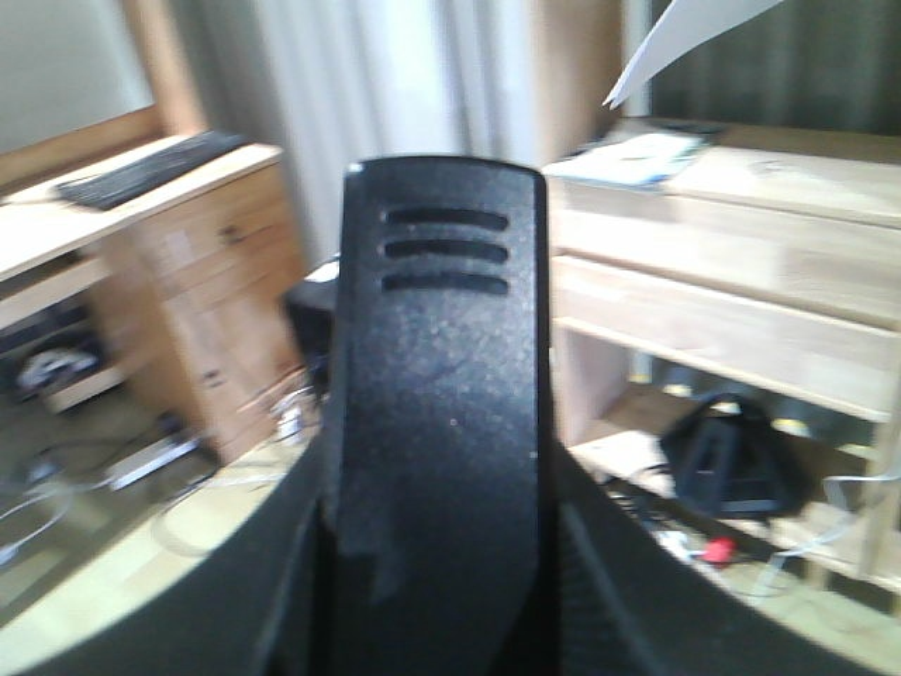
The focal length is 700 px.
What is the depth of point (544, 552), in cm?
9.6
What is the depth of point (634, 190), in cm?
107.1
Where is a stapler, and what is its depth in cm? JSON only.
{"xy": [439, 395], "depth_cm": 9.9}
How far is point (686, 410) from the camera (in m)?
1.530
